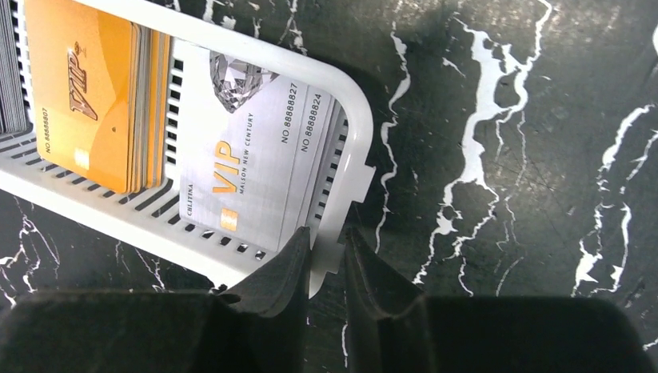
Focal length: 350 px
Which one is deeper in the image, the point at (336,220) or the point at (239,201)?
the point at (239,201)
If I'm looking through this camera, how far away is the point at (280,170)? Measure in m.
~0.155 metres
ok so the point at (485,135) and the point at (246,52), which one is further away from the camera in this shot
the point at (485,135)
